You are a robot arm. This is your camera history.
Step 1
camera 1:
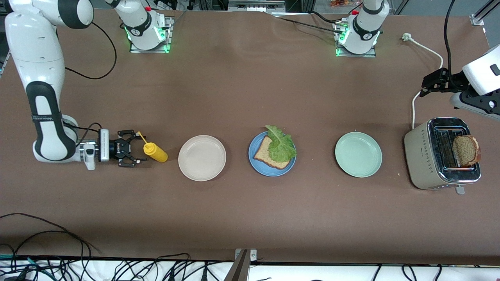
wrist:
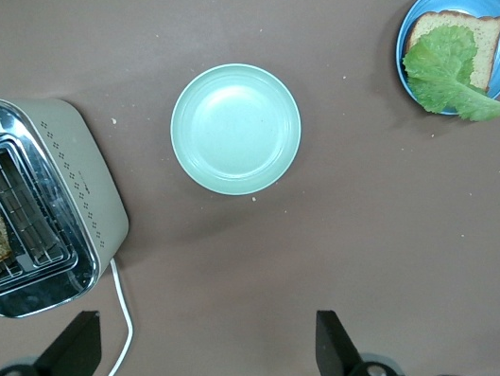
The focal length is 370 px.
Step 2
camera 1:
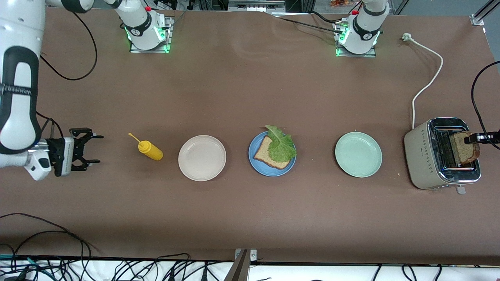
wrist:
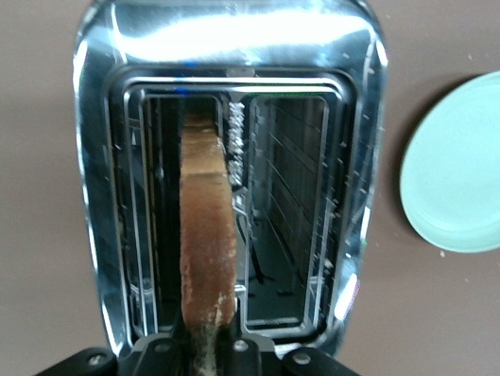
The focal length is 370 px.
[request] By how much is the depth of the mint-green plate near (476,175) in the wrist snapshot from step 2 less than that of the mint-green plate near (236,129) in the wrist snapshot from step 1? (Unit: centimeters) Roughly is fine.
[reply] 16 cm
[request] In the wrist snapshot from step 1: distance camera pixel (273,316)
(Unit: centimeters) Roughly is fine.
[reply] 66 cm
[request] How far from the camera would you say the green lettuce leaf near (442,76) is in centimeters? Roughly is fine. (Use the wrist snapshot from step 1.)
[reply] 54 cm
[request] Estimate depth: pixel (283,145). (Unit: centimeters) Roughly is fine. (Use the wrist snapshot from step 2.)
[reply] 25 cm
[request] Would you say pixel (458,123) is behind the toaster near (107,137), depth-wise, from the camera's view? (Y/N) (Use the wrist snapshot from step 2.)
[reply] Y
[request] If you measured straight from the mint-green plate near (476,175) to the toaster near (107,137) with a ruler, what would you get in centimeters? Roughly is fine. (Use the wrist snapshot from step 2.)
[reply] 40 cm
